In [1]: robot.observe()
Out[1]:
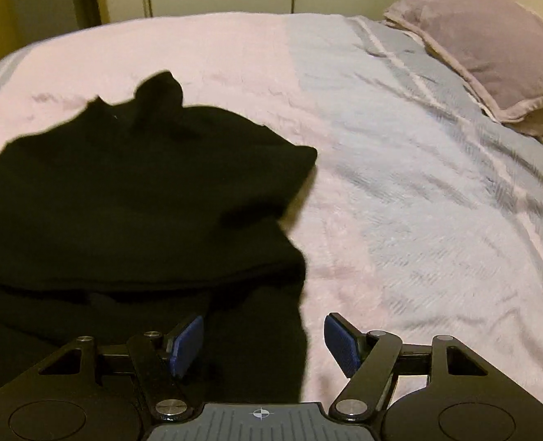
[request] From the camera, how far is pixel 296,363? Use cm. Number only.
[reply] 20.4
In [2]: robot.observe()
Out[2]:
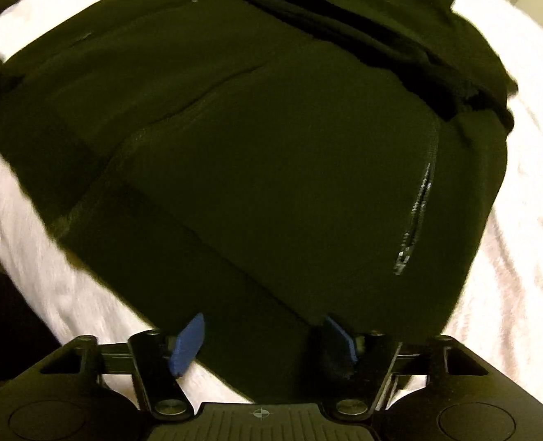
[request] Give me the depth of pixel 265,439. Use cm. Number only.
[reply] 4.6
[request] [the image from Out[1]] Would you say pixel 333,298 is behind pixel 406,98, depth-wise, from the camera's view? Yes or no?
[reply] No.
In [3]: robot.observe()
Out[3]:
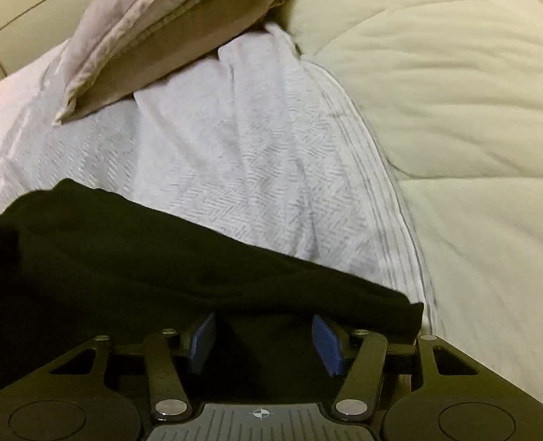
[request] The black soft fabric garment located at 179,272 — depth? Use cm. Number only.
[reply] 14.3
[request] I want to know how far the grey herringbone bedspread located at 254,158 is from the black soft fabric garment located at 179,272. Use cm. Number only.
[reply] 16.9
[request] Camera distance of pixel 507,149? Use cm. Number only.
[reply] 13.7
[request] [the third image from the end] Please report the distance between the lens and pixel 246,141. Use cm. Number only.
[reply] 35.9
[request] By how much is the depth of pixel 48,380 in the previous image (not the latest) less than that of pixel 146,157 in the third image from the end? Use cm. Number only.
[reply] 28.5
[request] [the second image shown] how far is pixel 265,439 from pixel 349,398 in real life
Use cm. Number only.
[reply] 2.2
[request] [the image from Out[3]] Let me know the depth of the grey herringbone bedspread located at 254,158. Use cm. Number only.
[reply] 28.6
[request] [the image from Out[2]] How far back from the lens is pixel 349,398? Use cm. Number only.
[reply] 5.9
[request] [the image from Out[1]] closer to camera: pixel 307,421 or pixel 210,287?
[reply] pixel 307,421
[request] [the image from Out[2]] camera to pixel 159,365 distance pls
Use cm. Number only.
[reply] 7.1
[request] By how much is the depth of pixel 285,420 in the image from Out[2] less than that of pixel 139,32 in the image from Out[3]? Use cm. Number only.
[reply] 32.4
